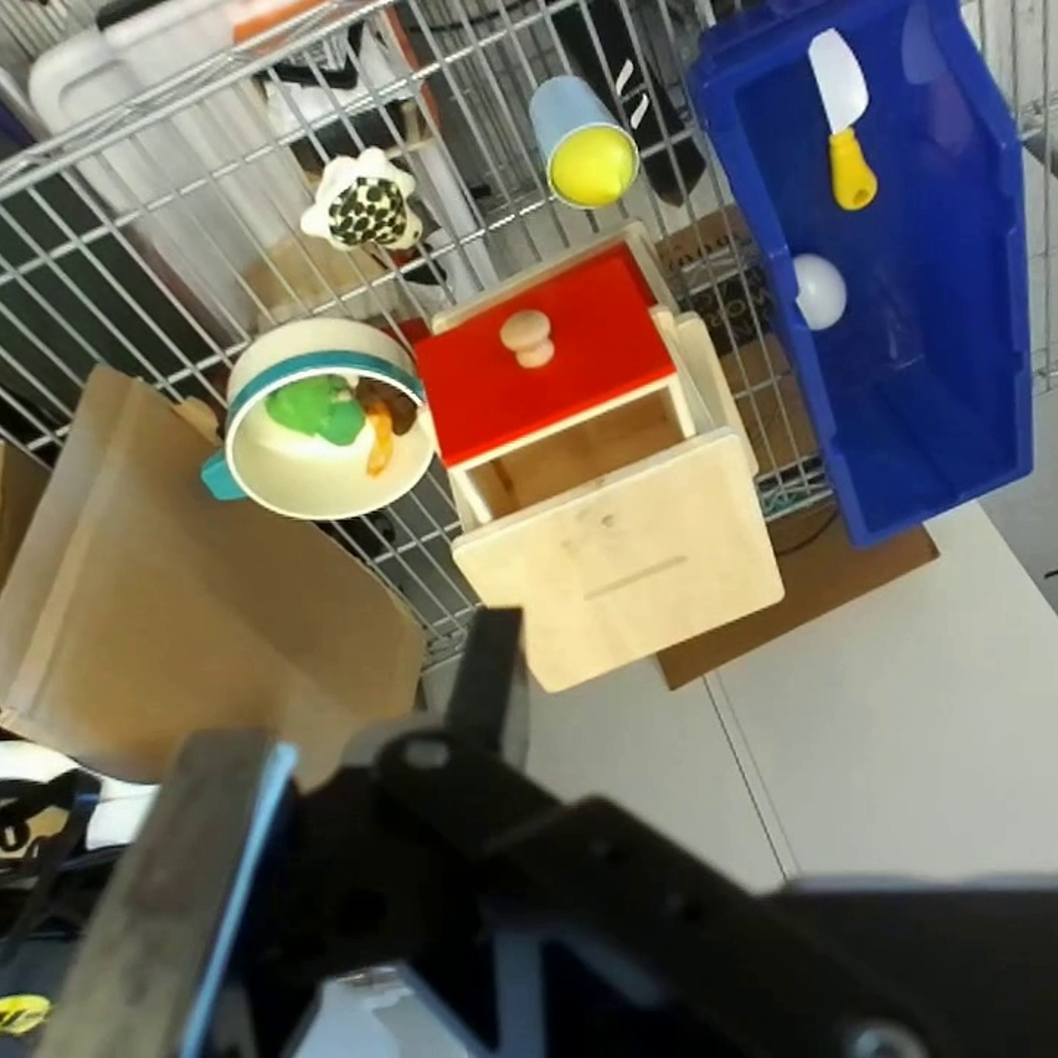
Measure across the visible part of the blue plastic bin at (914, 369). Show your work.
Real size ≈ 13.5 cm
Edges: (772, 290), (1022, 200)
Apparent size = sqrt((1022 - 772)^2 + (290 - 200)^2) = 266 px
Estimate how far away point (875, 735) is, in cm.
143.9
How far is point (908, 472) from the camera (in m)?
0.749
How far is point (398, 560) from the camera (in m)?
0.839
